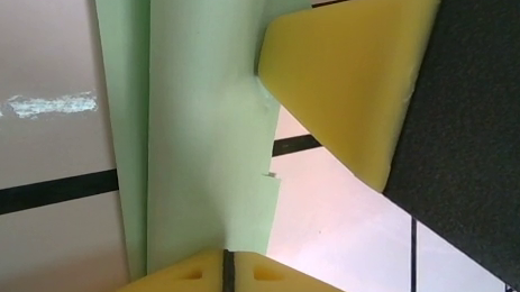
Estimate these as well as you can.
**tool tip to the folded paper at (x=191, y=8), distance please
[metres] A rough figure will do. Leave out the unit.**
0.05

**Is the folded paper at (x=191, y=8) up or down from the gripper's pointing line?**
up

